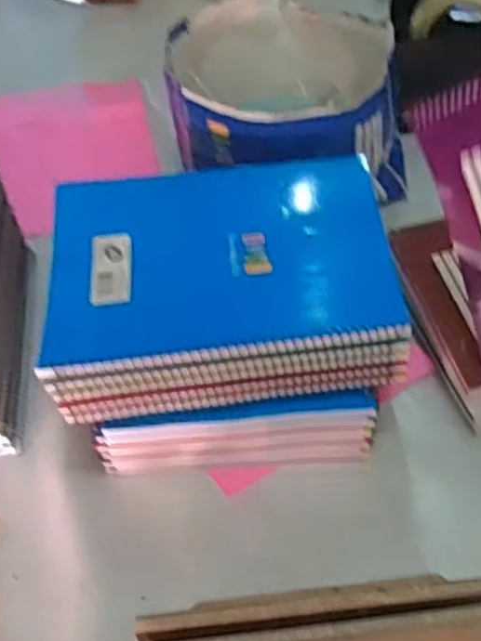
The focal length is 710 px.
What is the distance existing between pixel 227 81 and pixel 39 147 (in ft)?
0.684

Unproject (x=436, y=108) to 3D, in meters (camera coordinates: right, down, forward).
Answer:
(0.134, -0.138, 0.505)

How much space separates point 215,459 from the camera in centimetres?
55.5

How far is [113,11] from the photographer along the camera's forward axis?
1059 mm

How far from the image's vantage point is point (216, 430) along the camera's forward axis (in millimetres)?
544

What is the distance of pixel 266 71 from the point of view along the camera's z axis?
0.831 m

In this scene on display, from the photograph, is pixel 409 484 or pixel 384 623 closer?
pixel 384 623

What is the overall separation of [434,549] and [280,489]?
12.7 cm

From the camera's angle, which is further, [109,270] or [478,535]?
[109,270]

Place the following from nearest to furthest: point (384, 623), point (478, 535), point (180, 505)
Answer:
point (384, 623) → point (478, 535) → point (180, 505)

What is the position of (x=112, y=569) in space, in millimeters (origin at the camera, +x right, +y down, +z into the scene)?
(-95, 183, 512)

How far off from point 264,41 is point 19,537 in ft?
1.835

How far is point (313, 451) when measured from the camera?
54.1 cm

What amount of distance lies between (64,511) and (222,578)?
0.137 metres

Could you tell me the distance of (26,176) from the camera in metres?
0.814

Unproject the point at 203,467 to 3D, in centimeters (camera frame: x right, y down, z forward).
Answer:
(-3.0, 11.9, 56.0)

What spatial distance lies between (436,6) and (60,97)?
0.423m

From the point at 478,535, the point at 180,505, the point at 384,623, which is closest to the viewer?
the point at 384,623

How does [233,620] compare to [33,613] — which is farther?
[33,613]

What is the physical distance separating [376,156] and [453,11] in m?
0.215

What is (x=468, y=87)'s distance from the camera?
49.0 cm

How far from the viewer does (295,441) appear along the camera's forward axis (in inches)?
21.22

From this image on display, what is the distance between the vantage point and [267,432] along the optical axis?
540 mm
